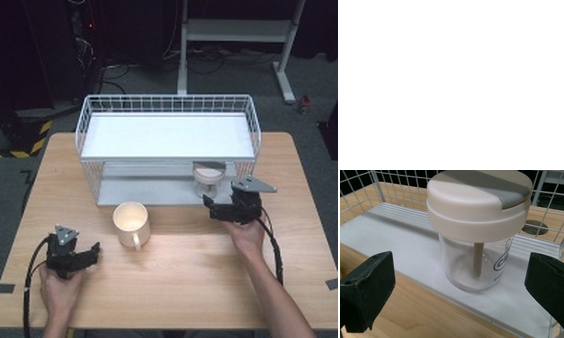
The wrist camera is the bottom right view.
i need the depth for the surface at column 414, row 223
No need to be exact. roughly 30 centimeters
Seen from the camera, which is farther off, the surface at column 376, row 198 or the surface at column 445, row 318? the surface at column 376, row 198
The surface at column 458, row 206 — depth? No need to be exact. roughly 10 centimeters
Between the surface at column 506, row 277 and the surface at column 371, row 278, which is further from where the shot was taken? the surface at column 506, row 277
